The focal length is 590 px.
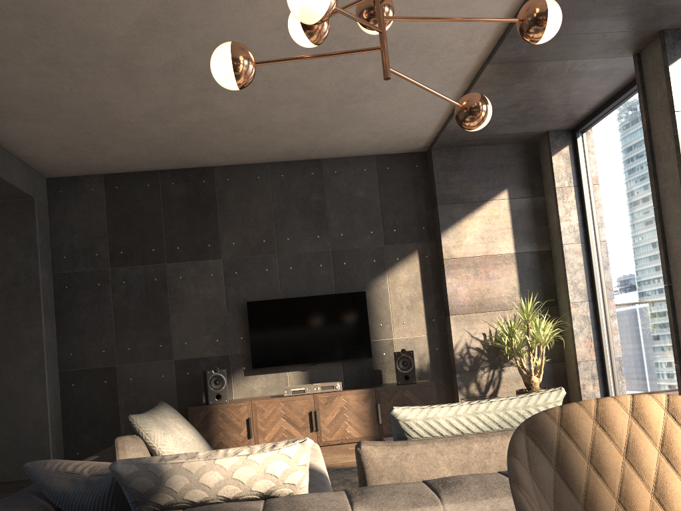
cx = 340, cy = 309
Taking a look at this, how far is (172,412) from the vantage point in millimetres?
2858

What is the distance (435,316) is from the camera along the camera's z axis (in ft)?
21.0

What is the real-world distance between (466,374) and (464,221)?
1625 mm

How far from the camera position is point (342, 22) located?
3798 millimetres

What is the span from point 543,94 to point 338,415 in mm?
3468

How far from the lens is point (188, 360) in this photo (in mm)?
6157

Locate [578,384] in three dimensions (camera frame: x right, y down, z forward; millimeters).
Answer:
(2413, 766, 5962)

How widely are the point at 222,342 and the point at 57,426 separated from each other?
5.97 feet

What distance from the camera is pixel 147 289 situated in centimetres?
618

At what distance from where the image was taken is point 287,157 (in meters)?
6.28

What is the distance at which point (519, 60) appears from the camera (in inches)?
176

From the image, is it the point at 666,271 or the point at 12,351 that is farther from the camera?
the point at 12,351

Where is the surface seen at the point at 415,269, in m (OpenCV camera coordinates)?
(0.82, -0.43, 6.42)

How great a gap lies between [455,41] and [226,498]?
3749 millimetres

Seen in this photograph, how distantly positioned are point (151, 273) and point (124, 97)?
2104 millimetres

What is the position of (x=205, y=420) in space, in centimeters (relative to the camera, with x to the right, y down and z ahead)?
(-129, 106, 561)

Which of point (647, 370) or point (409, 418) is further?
point (647, 370)

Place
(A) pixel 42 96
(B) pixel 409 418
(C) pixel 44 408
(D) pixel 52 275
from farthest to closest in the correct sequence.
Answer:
(D) pixel 52 275
(C) pixel 44 408
(A) pixel 42 96
(B) pixel 409 418

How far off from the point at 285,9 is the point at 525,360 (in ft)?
12.9

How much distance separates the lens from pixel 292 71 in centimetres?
439

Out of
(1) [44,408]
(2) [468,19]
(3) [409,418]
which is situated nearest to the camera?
(3) [409,418]

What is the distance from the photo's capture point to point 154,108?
4.78m

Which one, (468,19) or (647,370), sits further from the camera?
(647,370)
